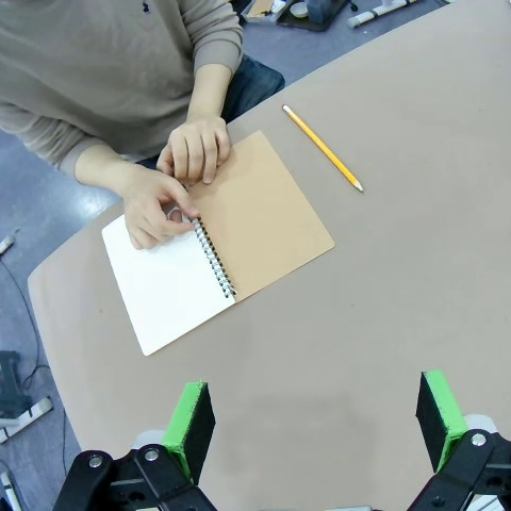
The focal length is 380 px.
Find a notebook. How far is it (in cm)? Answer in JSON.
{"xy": [257, 231], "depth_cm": 48.2}
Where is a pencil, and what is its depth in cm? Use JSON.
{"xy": [295, 117], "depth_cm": 51.1}
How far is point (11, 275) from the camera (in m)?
1.74
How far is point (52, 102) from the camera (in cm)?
47.9
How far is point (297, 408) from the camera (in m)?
0.41
